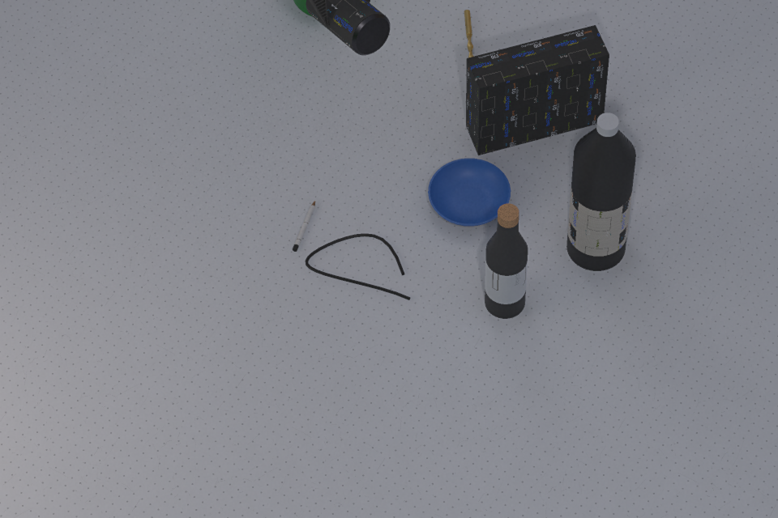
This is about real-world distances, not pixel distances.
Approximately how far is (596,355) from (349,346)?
0.36 meters

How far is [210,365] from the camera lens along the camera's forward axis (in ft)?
11.12

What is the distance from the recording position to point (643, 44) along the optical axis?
3704mm

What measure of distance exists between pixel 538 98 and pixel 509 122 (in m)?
0.06

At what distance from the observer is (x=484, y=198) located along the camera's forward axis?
3539 millimetres

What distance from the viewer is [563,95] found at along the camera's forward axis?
3527 millimetres

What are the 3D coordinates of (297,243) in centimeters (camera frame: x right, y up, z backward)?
(-13.8, 2.4, -349.7)

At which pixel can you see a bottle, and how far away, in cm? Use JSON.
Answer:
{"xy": [600, 196], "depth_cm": 330.7}

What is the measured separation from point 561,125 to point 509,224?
390mm

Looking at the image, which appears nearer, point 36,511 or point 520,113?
point 36,511

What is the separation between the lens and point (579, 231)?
3.40m

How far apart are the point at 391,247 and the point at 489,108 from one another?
0.832 ft

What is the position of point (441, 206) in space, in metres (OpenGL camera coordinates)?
(0.079, 0.079, -3.526)

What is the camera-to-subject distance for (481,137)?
355.3 cm

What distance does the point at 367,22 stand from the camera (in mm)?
3245

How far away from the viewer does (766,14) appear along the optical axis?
3.73m

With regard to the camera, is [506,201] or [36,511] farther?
[506,201]

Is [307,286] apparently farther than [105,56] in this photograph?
No
